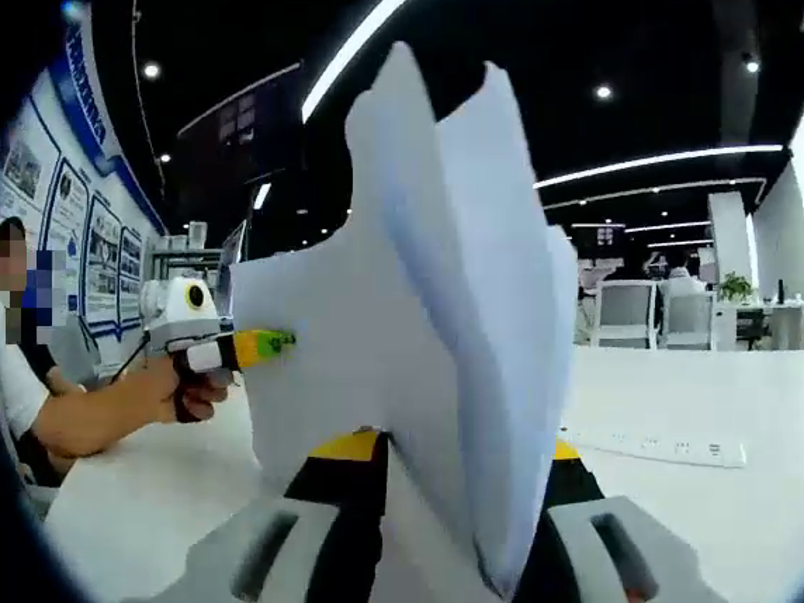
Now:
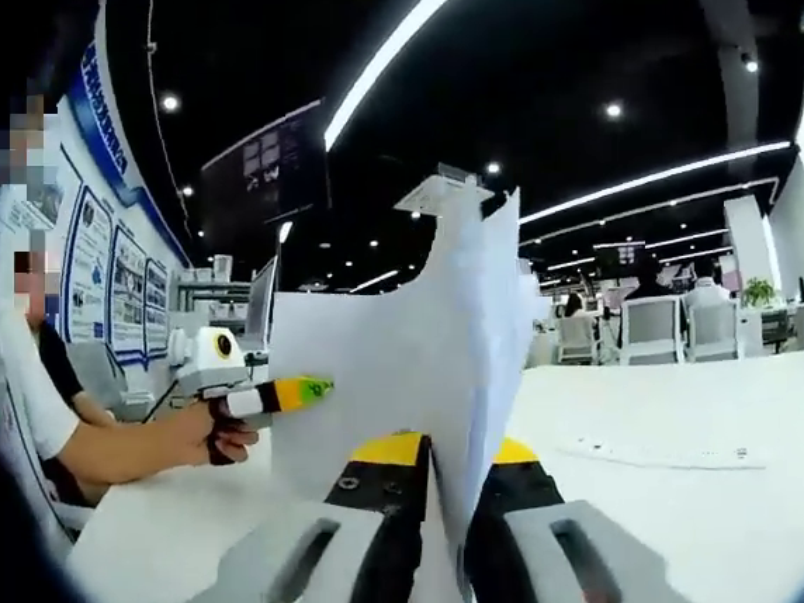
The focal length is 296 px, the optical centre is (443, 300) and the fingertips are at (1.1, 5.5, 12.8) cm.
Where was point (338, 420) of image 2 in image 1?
[306, 381]
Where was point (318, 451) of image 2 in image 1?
[289, 415]
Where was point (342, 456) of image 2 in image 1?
[313, 425]
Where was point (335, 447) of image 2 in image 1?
[306, 411]
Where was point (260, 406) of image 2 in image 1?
[219, 361]
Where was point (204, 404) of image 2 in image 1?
[169, 358]
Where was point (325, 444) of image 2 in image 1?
[295, 407]
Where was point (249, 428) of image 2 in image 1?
[216, 383]
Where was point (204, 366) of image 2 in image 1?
[174, 318]
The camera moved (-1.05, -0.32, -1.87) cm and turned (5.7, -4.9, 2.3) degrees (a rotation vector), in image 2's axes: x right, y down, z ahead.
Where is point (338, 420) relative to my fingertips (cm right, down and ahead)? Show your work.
Same point in image 1: (306, 381)
Lens distortion: too large to triangulate
Depth by eye: about 22.9 cm
Right of the camera: about -9.1 cm
Down from the camera: about 10.4 cm
From the fingertips = (right, down, depth) - fingertips = (-9.1, 10.4, 22.9) - (1.1, 5.5, 12.8) = (-10.2, 4.9, 10.1) cm
If I closed now, would that point be between the fingertips? no
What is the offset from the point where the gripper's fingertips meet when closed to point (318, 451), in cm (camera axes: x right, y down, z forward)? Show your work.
Same point in image 1: (289, 415)
Lens distortion: too large to triangulate
Depth by eye: about 22.9 cm
Right of the camera: about -11.5 cm
Down from the camera: about 13.9 cm
From the fingertips = (right, down, depth) - fingertips = (-11.5, 13.9, 22.9) - (1.1, 5.5, 12.8) = (-12.6, 8.4, 10.1) cm
If I closed now, would that point be between the fingertips? no
